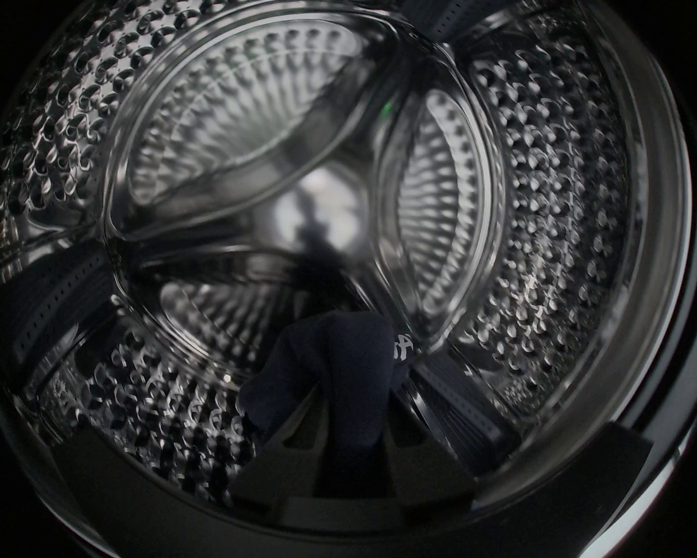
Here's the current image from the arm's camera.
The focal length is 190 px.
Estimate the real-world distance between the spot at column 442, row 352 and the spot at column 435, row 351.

Around 1.2cm.

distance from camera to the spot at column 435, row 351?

Around 26.4cm.

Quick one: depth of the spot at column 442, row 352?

Around 26.2cm.

